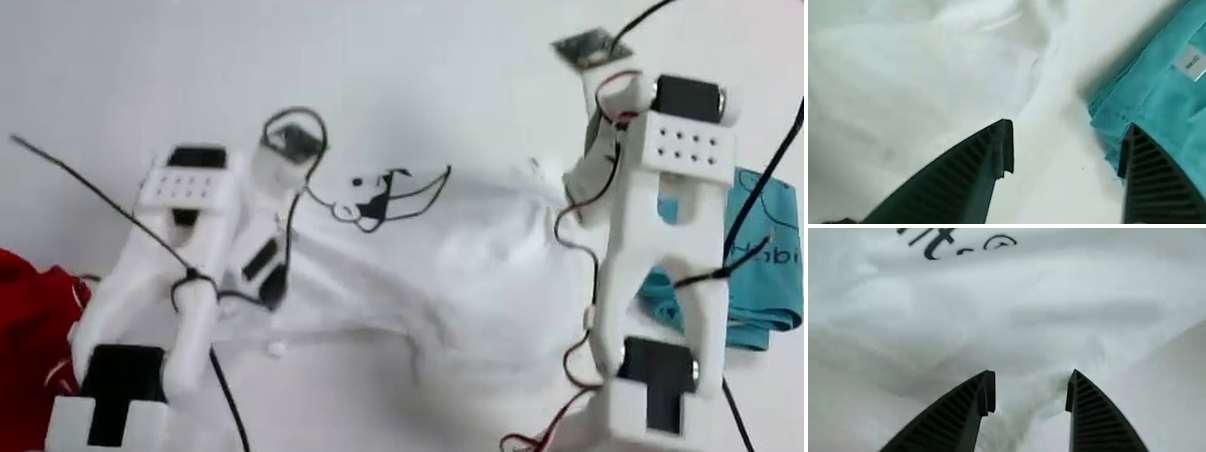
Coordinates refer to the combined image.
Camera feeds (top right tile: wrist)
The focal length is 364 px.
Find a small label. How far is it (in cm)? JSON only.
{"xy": [1193, 63], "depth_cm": 18.5}
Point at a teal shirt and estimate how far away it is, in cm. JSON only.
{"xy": [1203, 96], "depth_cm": 19.2}
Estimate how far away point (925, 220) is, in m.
0.09
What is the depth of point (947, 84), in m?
0.21
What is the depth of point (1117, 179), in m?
0.24
